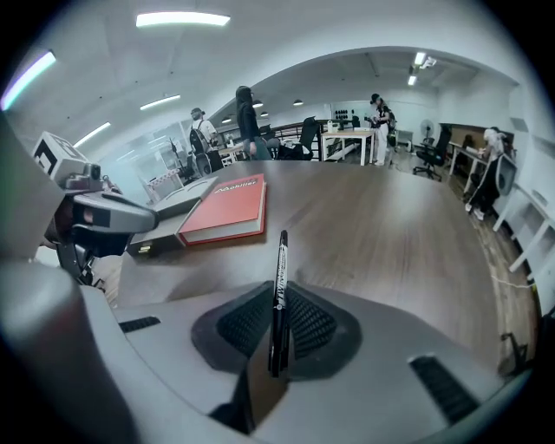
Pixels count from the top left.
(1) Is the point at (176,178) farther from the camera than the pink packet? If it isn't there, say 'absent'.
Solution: absent
